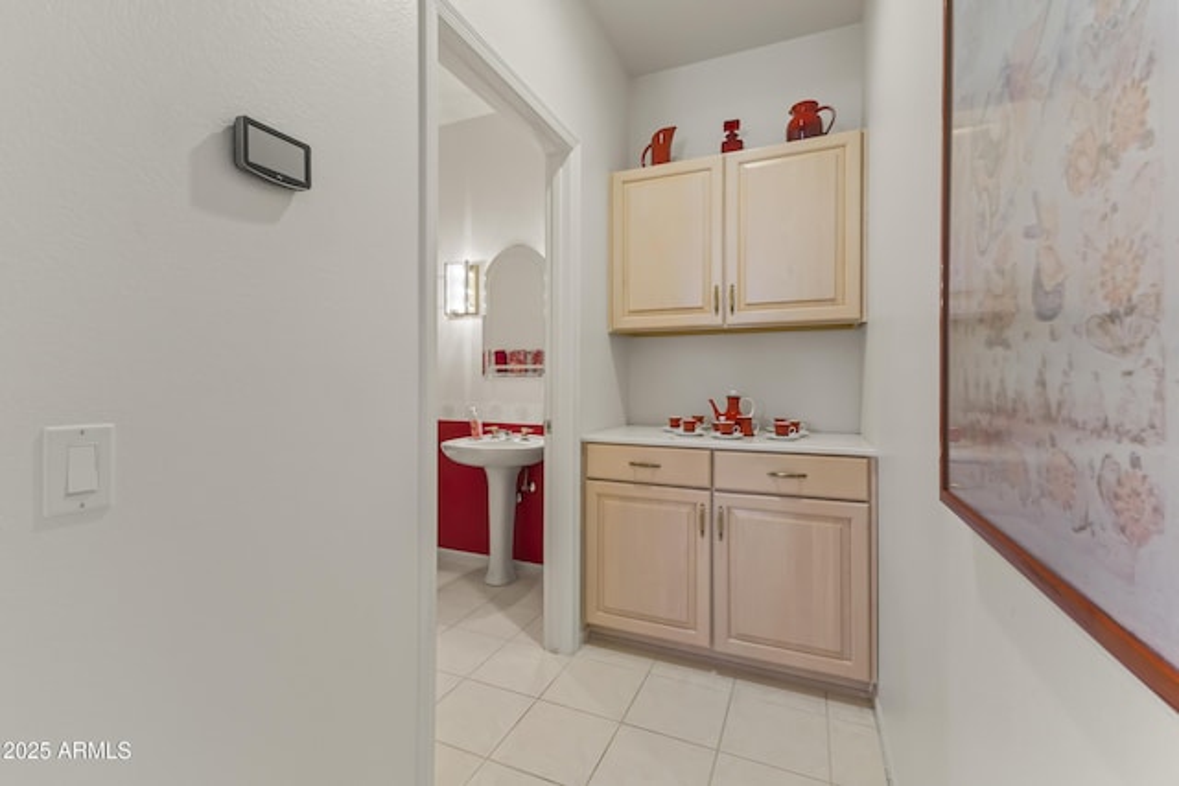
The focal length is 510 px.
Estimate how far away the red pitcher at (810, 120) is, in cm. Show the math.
Edges: (788, 120), (835, 120)
True span ~ 21.1 cm
Span in the image = 835 - 788 = 47 px
Depth = focal length * true span / span in the image = 510 * 21.1 / 47 = 229.0 cm
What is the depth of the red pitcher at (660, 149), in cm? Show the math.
Edges: (674, 125), (641, 167)
True span ~ 26.4 cm
Span in the image = sqrt((674 - 641)**2 + (167 - 125)**2) = 53 px
Depth = focal length * true span / span in the image = 510 * 26.4 / 53 = 254.0 cm
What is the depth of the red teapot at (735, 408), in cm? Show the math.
Edges: (710, 409), (755, 403)
True span ~ 20.7 cm
Span in the image = sqrt((755 - 710)**2 + (409 - 403)**2) = 45 px
Depth = focal length * true span / span in the image = 510 * 20.7 / 45 = 234.6 cm
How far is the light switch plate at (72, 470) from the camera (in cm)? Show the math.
Edges: (75, 425), (75, 514)
True span ~ 11.9 cm
Span in the image = 514 - 425 = 89 px
Depth = focal length * true span / span in the image = 510 * 11.9 / 89 = 68.2 cm
